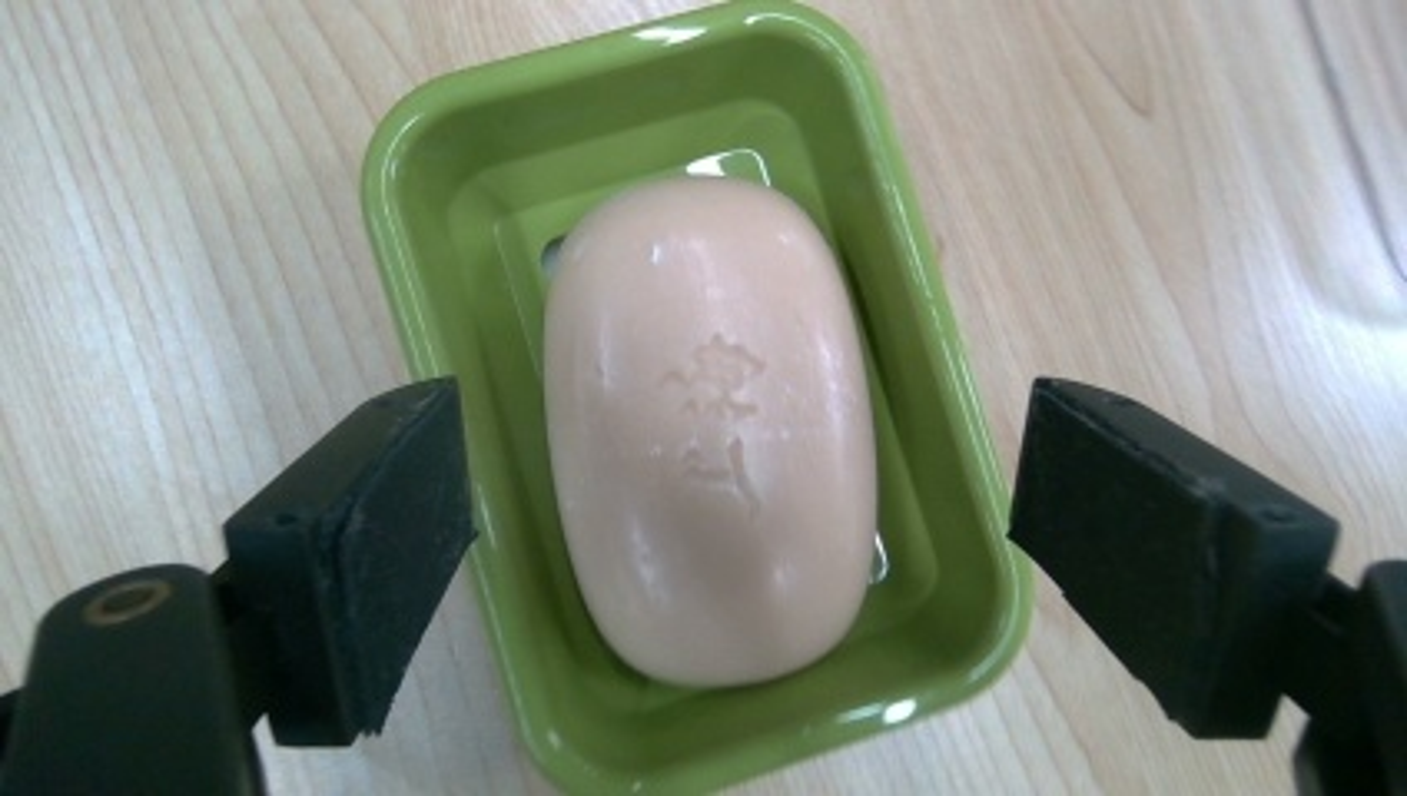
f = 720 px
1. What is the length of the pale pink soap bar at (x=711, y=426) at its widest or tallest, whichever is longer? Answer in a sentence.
At its longest, the pale pink soap bar at (x=711, y=426) measures roughly 8.6 cm.
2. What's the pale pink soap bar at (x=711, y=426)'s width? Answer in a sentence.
In reality, the pale pink soap bar at (x=711, y=426) is 5.4 cm wide.
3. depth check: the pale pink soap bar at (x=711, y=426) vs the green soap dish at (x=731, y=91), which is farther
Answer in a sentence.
Comparing the pale pink soap bar at (x=711, y=426) with the green soap dish at (x=731, y=91), the object at greater depth is the green soap dish.
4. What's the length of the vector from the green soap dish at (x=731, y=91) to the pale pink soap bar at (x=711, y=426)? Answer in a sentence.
Between the green soap dish at (x=731, y=91) and the pale pink soap bar at (x=711, y=426), the distance is 6.7 cm.
